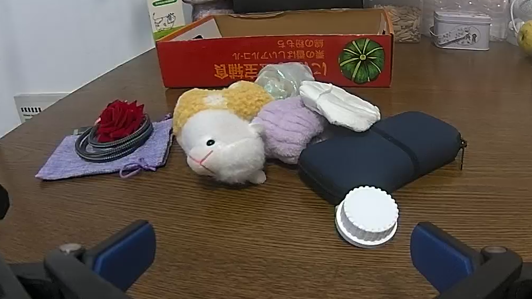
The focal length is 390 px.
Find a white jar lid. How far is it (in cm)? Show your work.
Pixel: (367, 215)
Opposite edges: (335, 216), (398, 216)
Span in the image = 398 − 335 = 63 px
Real span ≈ 4.0 cm
Distance from the camera = focal length × real span / span in the image = 390 × 4.0 / 63 = 24.8 cm
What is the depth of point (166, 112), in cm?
47.5
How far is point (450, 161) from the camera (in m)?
0.313
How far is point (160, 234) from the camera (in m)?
0.263
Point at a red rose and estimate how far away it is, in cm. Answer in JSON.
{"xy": [119, 118], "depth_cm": 37.7}
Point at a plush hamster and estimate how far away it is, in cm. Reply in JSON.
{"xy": [225, 136], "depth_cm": 29.5}
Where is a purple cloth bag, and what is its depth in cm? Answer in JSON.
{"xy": [72, 165], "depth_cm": 35.9}
